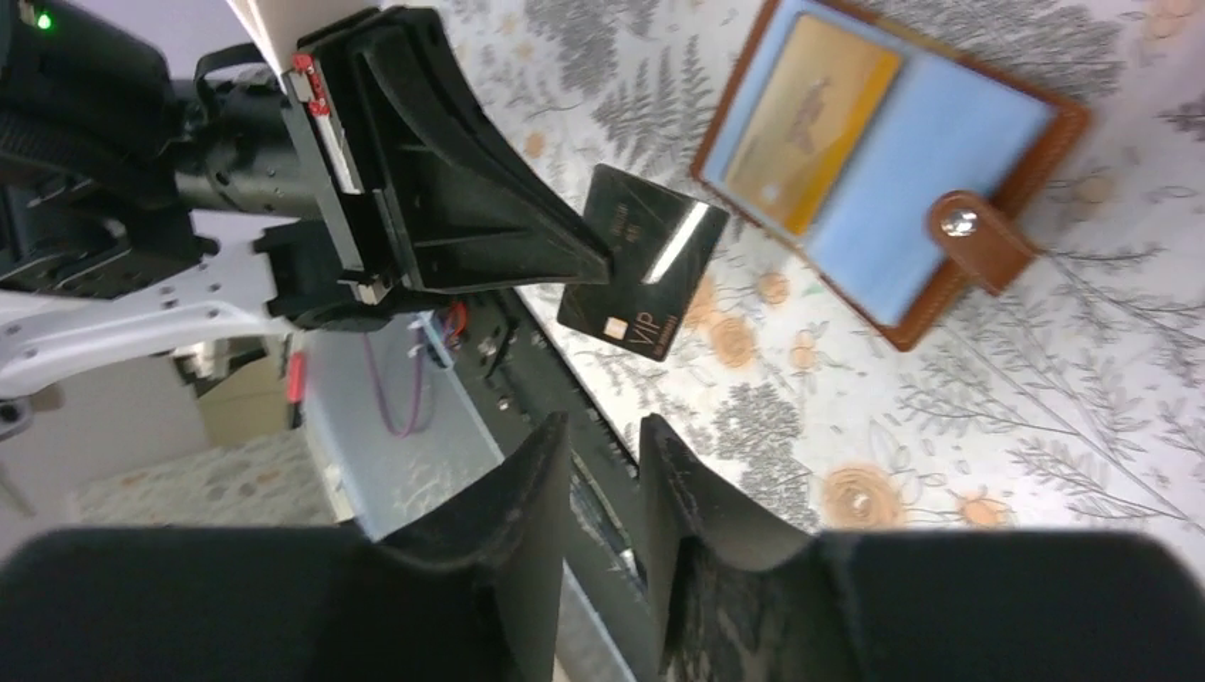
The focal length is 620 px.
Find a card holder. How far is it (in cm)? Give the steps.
Location: (910, 237)
Endpoints: (831, 286), (937, 43)
Apparent size = sqrt((937 - 831)**2 + (286 - 43)**2) = 265 px
True size ~ 10.5 cm
Distance = focal length * true size / apparent size = 620 * 10.5 / 265 = 24.6 cm
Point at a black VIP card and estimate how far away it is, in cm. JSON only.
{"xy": [658, 228], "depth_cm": 23.6}
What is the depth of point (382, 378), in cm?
69.0
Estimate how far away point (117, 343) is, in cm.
40.3
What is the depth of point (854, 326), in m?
0.29
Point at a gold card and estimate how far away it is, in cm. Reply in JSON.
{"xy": [834, 70], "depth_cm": 26.7}
